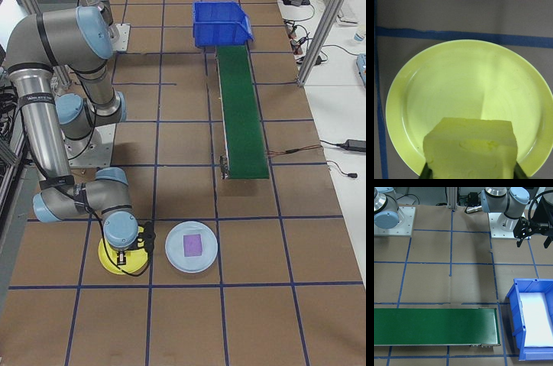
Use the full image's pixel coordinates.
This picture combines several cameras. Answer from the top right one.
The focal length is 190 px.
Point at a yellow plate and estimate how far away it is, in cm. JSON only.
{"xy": [405, 119], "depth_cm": 23.8}
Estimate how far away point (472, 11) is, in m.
0.189
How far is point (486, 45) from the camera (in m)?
0.191
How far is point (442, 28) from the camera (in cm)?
19.9
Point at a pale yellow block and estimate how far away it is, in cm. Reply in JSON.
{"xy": [472, 158], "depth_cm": 12.1}
